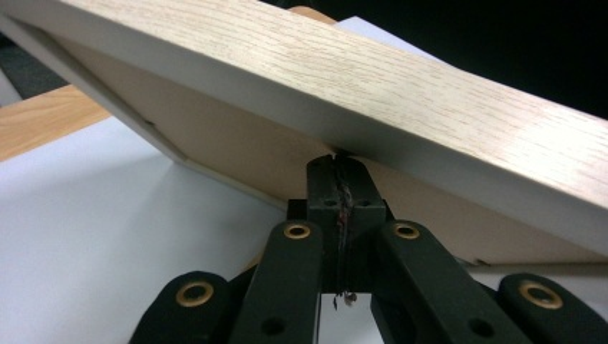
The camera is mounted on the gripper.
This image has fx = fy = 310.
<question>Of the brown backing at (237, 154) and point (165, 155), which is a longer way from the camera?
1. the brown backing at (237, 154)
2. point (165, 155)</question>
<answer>2.</answer>
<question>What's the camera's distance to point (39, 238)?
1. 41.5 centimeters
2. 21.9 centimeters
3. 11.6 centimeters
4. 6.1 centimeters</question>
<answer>2.</answer>
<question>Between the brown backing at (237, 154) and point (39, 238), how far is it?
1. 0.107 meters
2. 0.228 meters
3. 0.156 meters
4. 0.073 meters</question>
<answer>3.</answer>
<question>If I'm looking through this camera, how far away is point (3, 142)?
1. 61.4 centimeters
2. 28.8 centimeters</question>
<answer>2.</answer>
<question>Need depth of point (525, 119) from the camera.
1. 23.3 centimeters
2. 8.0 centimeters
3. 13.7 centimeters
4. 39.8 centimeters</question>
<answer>2.</answer>
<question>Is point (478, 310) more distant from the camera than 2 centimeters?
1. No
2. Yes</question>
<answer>2.</answer>
